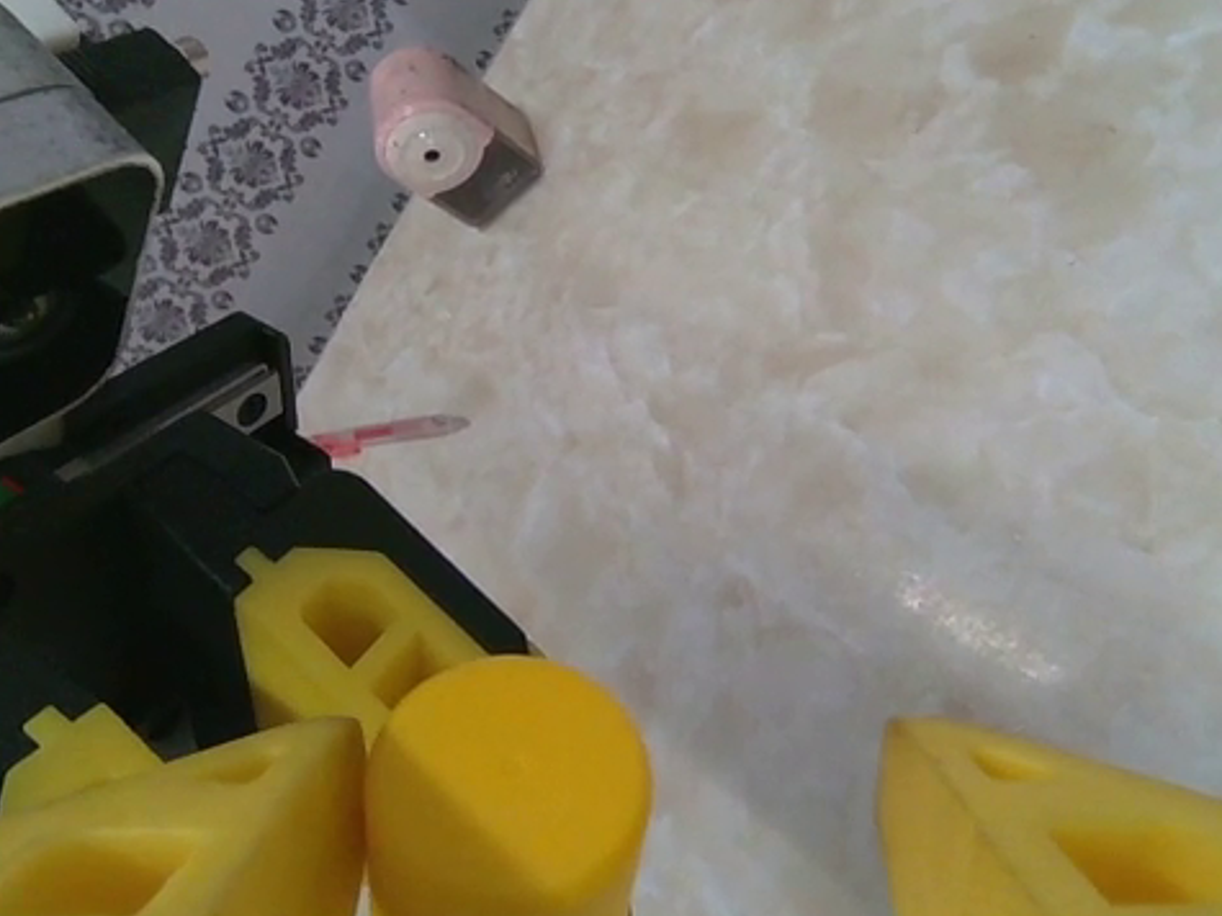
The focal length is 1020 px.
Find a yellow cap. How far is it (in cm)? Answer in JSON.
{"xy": [508, 770], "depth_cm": 8.7}
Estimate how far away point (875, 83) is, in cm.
43.3
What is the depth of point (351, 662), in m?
0.13
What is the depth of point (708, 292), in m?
0.45
